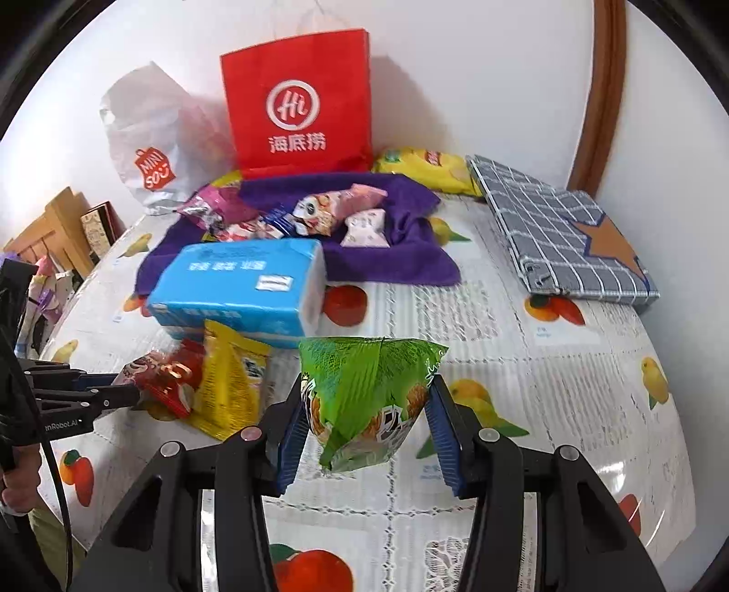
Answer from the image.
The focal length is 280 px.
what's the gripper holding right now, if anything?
it's holding a green snack bag between its two fingers.

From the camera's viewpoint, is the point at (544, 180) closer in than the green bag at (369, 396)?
No

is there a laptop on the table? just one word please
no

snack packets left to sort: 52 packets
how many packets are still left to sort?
52 packets

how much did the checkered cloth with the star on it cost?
i can't tell what it cost from the photo.

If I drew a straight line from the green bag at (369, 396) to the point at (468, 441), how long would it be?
roughly 3.4 cm

